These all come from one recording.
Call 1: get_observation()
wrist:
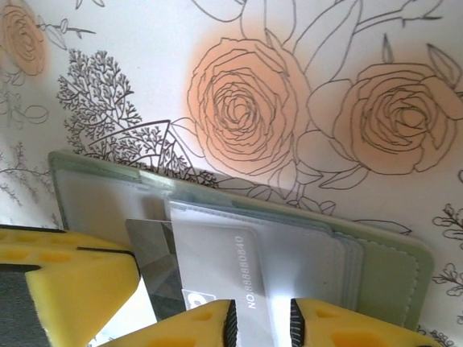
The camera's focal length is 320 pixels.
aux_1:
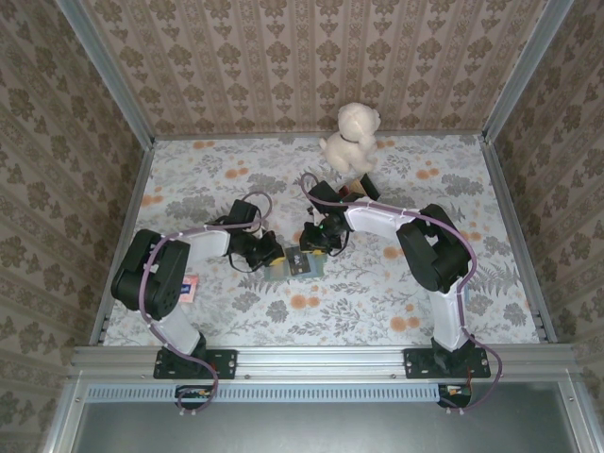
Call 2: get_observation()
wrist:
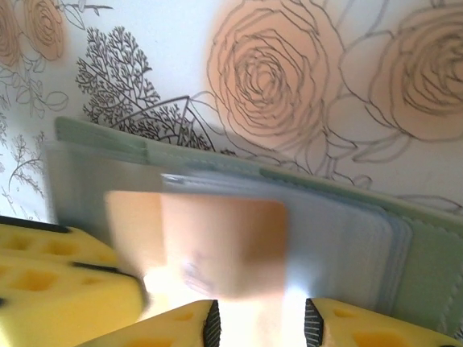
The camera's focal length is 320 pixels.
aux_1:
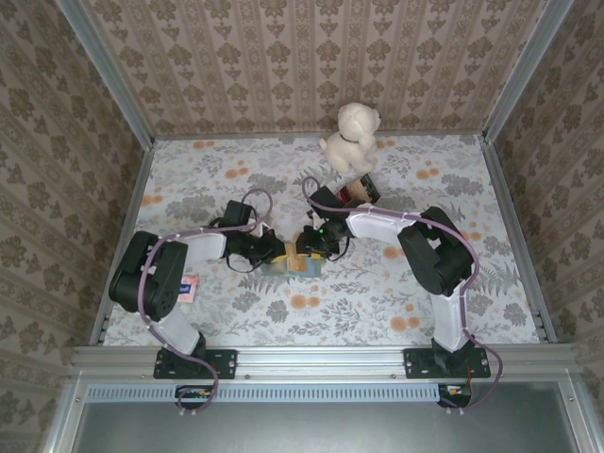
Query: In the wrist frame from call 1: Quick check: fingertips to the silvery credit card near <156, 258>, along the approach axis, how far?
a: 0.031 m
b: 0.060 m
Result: a
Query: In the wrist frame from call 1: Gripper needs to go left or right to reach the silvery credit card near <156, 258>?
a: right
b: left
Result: b
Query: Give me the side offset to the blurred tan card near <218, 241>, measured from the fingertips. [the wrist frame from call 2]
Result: Left 0.014 m.
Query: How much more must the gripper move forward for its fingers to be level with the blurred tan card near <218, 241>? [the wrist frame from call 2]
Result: 0.011 m.
